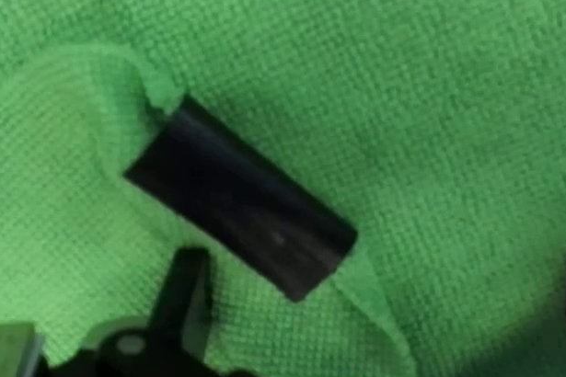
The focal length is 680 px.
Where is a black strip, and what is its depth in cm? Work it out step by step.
Position in the image: (241, 199)
Edges: (157, 136), (331, 274)
Size in the image = sqrt((331 - 157)^2 + (274 - 136)^2) = 222 px
True size ≈ 4.8 cm
Distance from the camera = focal length * true size / size in the image = 680 * 4.8 / 222 = 14.7 cm
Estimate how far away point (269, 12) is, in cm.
14.5
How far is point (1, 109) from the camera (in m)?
0.150
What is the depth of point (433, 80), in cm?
14.8
